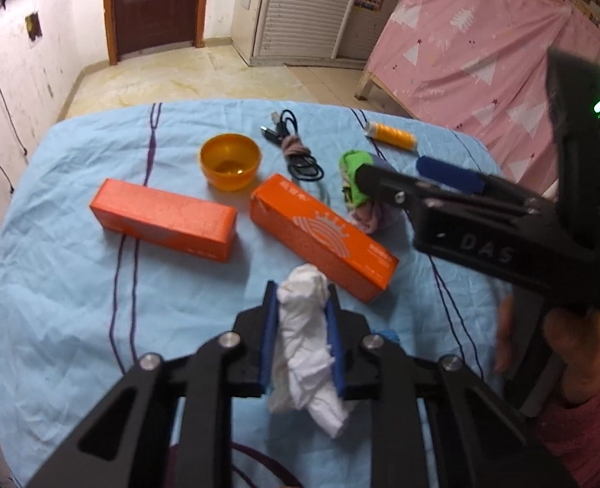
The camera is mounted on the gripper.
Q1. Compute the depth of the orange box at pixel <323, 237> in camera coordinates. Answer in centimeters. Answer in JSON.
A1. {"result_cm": 14.0}

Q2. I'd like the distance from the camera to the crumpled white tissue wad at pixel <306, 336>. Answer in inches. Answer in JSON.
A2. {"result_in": 3.8}

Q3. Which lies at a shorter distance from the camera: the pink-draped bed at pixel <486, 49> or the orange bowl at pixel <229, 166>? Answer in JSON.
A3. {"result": "orange bowl"}

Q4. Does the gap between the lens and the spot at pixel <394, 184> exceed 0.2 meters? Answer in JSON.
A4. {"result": false}

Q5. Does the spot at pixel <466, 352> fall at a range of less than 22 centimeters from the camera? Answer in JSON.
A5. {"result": true}

